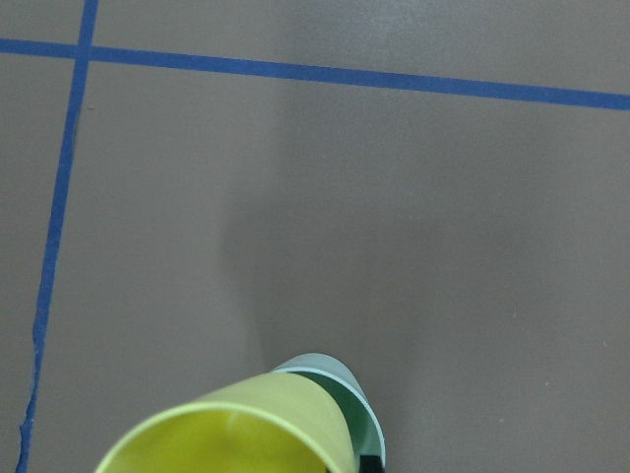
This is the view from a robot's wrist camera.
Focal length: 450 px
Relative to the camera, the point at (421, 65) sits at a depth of 30 centimeters.
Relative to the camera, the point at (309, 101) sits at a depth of 30 centimeters.
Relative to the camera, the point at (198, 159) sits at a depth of 31 centimeters.
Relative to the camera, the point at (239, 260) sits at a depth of 30 centimeters.
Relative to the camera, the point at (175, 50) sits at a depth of 31 centimeters.
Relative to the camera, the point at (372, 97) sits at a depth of 30 centimeters.
